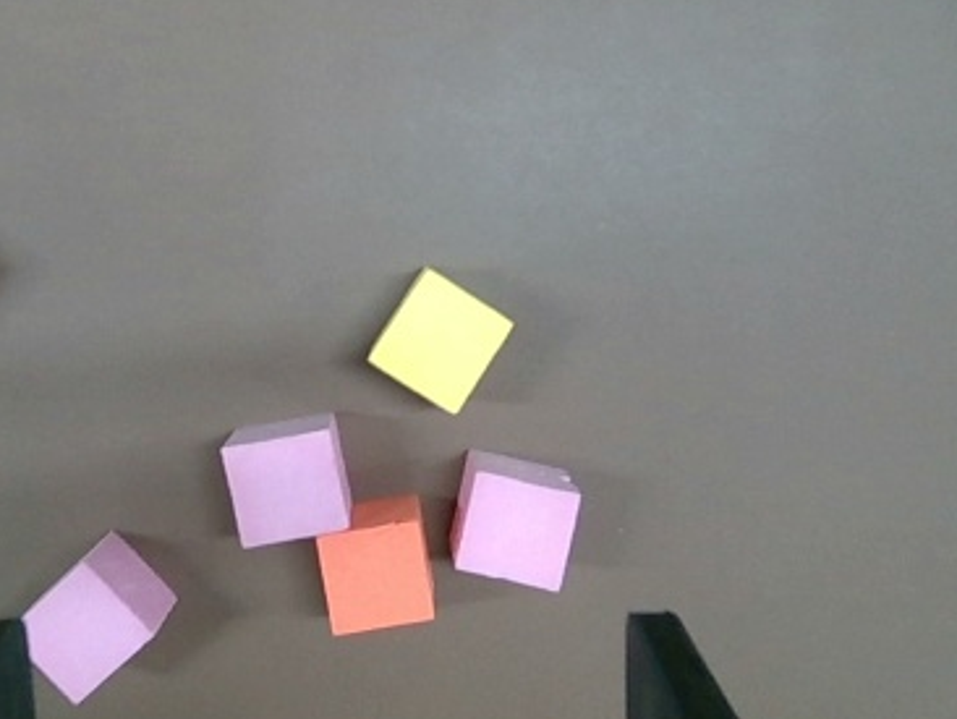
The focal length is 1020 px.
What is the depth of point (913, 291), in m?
0.628
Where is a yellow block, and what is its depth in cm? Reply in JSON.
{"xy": [440, 335], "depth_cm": 57.4}
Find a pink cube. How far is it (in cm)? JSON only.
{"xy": [111, 602], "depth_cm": 58.2}
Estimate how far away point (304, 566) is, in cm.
64.1
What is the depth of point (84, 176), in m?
0.631
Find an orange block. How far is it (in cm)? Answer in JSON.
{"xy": [377, 571], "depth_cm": 57.8}
